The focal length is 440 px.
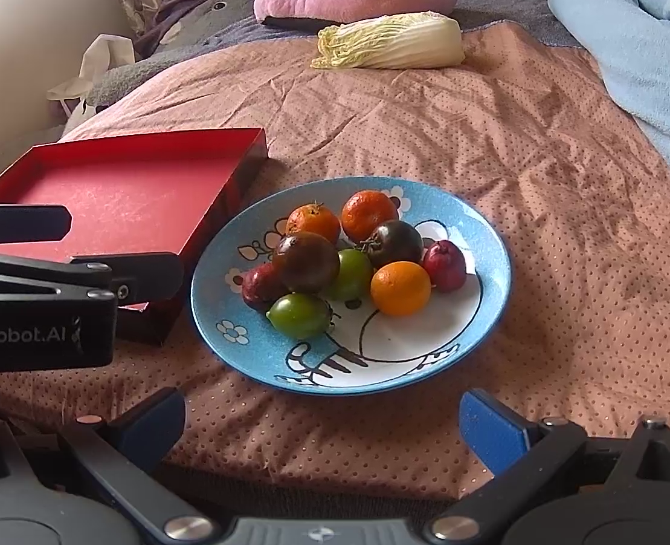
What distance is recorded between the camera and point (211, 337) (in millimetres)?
248

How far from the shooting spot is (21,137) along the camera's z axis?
107.9cm

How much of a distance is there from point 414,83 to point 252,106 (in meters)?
0.198

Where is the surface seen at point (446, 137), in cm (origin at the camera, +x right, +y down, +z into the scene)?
(10.7, -12.9, 41.1)

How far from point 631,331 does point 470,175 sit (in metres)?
0.187

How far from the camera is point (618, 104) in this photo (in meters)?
0.398

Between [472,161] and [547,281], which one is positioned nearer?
[547,281]

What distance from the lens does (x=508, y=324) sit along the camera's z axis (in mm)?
261

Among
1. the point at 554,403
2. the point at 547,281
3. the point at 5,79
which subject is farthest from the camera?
the point at 5,79

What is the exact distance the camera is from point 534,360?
0.242m

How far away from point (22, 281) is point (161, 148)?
0.389 m

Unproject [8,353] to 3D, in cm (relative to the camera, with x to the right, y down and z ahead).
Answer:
(-7.8, 1.9, 8.6)

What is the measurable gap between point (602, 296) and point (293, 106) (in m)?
0.390

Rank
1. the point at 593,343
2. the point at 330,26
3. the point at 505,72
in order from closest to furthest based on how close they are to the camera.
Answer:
the point at 593,343 → the point at 505,72 → the point at 330,26

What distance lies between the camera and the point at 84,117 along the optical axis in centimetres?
99.4

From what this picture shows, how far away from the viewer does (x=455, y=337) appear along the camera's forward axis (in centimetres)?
25.2

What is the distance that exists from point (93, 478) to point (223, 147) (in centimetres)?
40.8

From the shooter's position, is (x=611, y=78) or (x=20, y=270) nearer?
(x=20, y=270)

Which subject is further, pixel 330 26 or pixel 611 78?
pixel 330 26

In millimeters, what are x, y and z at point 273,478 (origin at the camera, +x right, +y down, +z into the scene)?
(-31, 104, 212)

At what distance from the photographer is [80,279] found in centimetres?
11.8

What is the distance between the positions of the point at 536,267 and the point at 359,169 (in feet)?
0.591

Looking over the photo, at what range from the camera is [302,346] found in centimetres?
26.9
